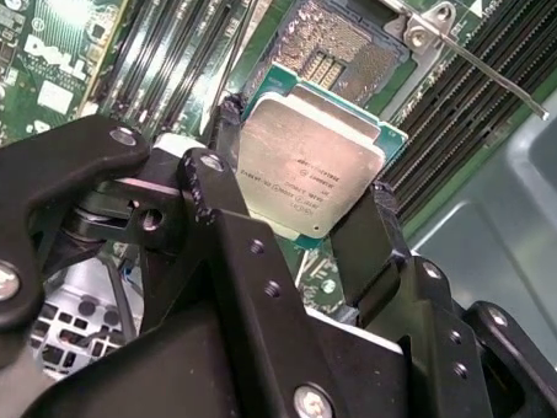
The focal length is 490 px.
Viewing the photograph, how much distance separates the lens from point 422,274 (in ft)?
0.394

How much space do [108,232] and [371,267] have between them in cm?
7.1

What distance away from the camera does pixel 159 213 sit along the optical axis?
109 mm

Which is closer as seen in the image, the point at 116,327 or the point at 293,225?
the point at 293,225

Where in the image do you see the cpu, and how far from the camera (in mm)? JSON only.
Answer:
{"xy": [308, 165], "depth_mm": 145}

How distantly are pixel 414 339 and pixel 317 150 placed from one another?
65mm

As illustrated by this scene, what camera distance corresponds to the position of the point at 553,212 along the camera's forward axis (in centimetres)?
19.0

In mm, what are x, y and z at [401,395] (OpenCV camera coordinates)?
(21, 32, 84)

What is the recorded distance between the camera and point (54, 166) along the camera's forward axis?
0.279ft

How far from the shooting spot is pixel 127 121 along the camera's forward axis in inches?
8.32

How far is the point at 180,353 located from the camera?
0.068m

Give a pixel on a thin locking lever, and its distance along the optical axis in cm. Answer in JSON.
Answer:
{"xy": [501, 81], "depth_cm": 20.1}

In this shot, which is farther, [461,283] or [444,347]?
[461,283]

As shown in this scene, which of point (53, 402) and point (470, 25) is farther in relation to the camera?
point (470, 25)

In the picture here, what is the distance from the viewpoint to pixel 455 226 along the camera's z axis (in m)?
0.235

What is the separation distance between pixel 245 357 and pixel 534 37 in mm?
190

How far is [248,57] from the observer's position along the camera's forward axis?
0.655ft

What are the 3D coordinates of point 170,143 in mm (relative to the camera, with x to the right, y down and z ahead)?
(-28, -17, 125)

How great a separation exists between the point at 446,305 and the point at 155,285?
0.066m
